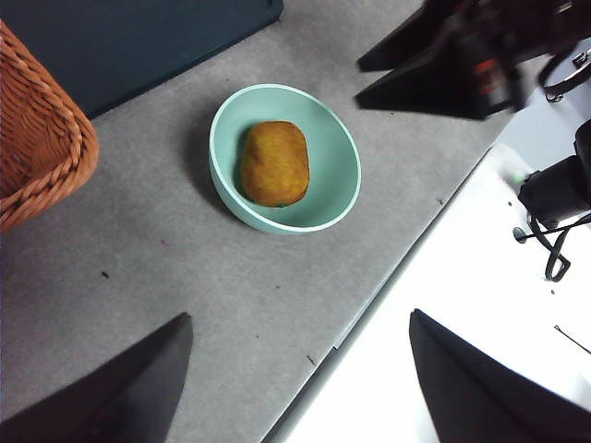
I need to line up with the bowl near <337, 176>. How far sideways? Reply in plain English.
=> From here, 2.8 centimetres right.
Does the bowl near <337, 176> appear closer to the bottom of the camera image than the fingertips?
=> No.
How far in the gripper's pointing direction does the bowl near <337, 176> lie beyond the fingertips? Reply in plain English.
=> Approximately 23.1 centimetres.
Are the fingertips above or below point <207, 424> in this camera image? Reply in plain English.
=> The fingertips appear above point <207, 424> in the camera image.
